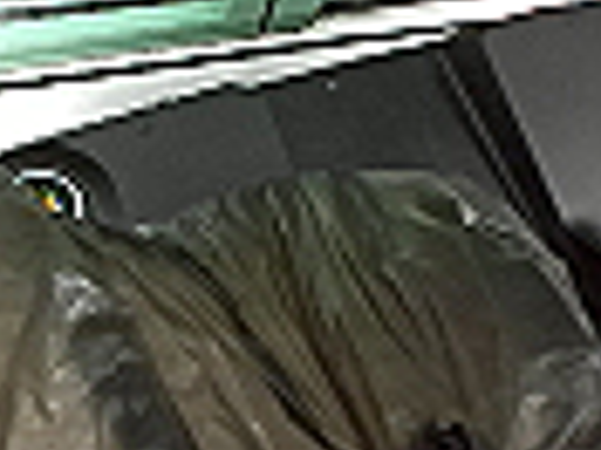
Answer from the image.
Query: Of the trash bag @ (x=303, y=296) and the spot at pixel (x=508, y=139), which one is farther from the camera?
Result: The spot at pixel (x=508, y=139)
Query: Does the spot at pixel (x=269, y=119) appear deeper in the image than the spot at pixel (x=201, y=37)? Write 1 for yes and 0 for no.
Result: 0
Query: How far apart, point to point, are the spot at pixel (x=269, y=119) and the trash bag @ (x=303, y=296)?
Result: Approx. 33.1 cm
